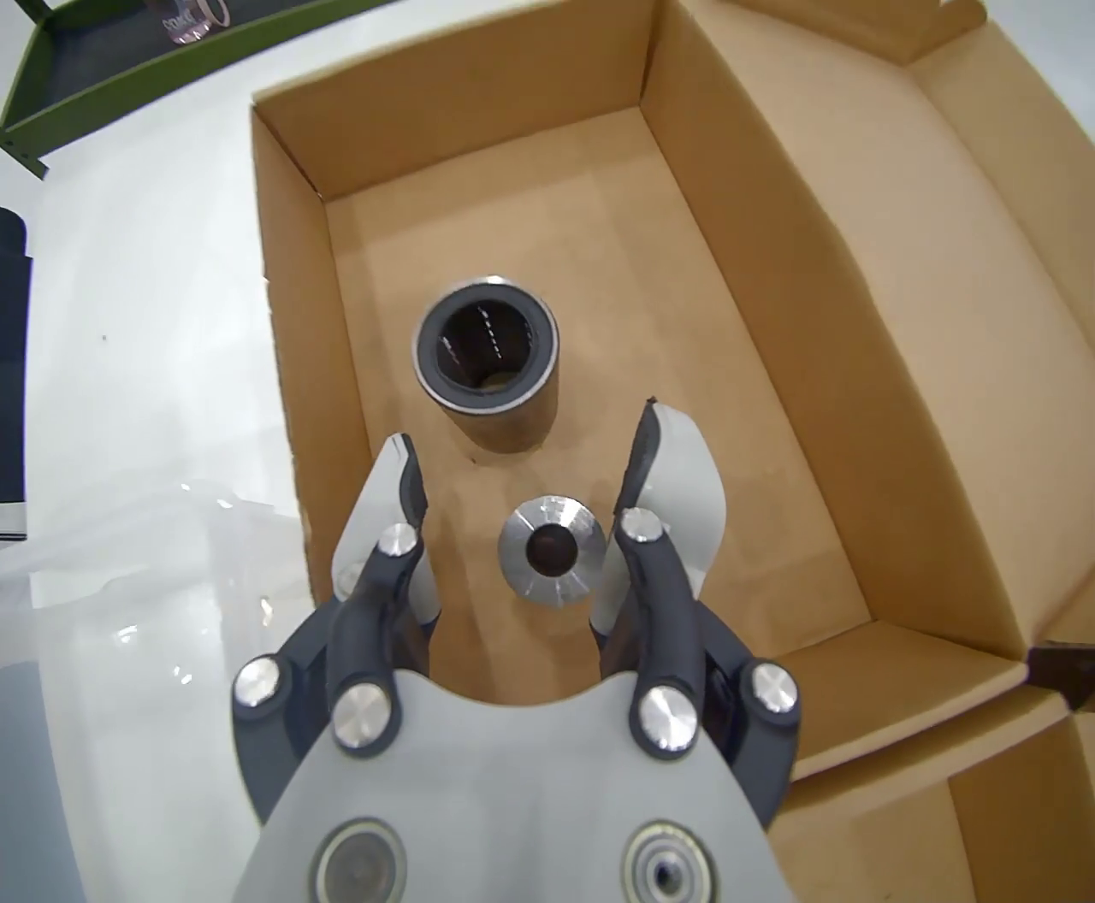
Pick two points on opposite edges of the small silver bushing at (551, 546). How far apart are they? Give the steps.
Actual size ≈ 3.7 cm
Edges: (540, 603), (562, 496)
Size in the image = √((562 - 540)² + (603 - 496)²) = 109 px
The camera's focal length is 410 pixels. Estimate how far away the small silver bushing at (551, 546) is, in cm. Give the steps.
Depth = focal length · actual size / size in the image = 410 · 3.7 / 109 = 13.9 cm
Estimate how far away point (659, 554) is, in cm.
8.1
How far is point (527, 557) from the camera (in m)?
0.14
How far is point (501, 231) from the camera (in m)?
0.23
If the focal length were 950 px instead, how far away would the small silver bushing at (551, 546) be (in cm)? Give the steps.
Depth = focal length · actual size / size in the image = 950 · 3.7 / 109 = 32.2 cm
